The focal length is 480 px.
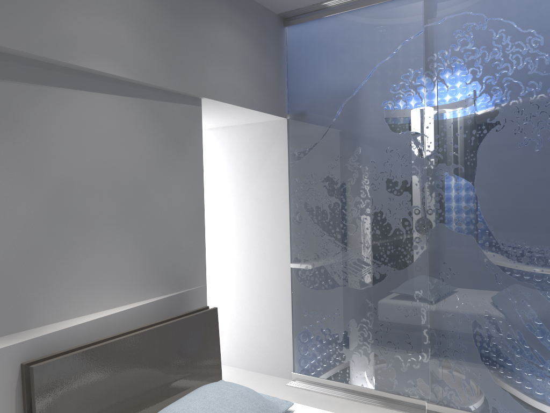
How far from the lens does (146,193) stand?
245 cm

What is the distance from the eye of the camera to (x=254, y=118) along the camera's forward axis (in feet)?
11.7

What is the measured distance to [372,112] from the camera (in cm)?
321

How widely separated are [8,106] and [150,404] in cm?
140

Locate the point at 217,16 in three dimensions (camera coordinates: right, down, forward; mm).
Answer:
(-348, -1151, 2895)

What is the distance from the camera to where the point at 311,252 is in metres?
3.51

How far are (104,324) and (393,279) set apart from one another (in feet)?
6.14

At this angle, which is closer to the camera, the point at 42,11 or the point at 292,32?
the point at 42,11

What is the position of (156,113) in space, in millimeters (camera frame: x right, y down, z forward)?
(-624, -488, 2511)

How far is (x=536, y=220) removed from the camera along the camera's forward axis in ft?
8.80

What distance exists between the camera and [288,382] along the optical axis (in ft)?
11.9

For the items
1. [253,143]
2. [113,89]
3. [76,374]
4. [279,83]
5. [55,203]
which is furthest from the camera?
[253,143]

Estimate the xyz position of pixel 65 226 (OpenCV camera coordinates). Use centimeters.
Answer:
(-91, 9, 207)

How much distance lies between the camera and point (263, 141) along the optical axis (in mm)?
3732

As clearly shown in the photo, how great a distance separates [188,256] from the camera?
2.71 meters

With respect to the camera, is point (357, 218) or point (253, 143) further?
point (253, 143)

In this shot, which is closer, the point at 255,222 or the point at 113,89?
the point at 113,89

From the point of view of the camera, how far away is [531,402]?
2723 mm

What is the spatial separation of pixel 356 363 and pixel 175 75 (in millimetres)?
2252

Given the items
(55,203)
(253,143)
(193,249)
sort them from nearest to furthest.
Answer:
1. (55,203)
2. (193,249)
3. (253,143)

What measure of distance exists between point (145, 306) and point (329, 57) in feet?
6.95

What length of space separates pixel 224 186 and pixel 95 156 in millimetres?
1813

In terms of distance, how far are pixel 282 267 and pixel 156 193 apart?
1461 millimetres
